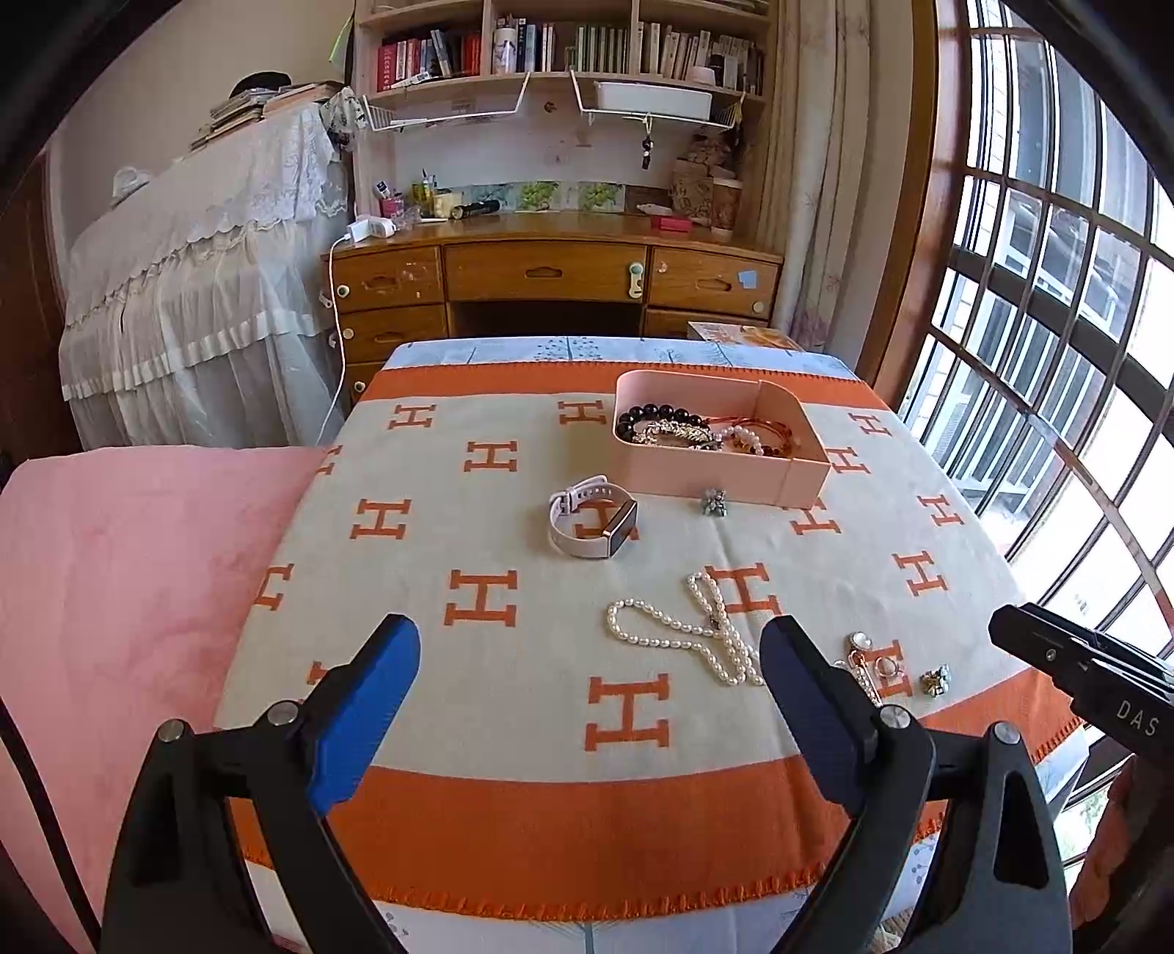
Taking depth into account, the white-strapped smartwatch near x=596, y=548 and the pink box near x=679, y=472 are 3.7 inches apart.
The width across the white-strapped smartwatch works out to 2.6 inches.
In this image, the depth of the white-strapped smartwatch is roughly 11.9 inches.
The z-distance from the camera to the pink box near x=679, y=472 is 13.5 inches.
